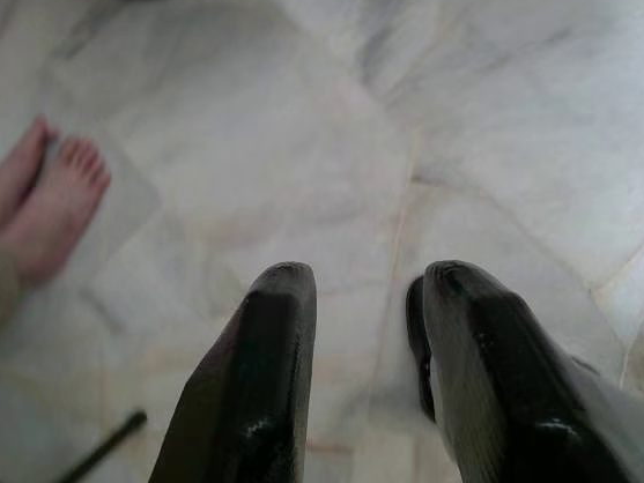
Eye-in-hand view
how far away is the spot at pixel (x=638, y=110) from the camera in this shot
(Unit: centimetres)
About 60.0cm
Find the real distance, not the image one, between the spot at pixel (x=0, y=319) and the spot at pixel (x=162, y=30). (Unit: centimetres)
About 52.8cm
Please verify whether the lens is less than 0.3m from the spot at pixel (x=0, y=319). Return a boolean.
False
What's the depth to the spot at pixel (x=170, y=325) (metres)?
About 0.742m
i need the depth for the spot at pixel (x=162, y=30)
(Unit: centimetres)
About 81.5cm
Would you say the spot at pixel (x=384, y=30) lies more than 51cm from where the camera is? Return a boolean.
True
